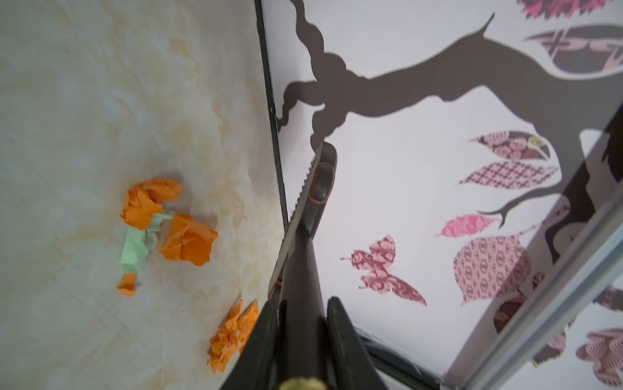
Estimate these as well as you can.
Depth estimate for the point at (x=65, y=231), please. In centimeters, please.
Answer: 15.6cm
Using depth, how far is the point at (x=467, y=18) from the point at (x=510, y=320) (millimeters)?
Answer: 433mm
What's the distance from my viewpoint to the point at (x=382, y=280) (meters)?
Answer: 0.489m
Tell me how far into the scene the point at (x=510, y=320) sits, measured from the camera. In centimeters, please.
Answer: 36.2cm
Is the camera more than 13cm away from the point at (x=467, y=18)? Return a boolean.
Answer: true
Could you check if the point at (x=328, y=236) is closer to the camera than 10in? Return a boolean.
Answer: false
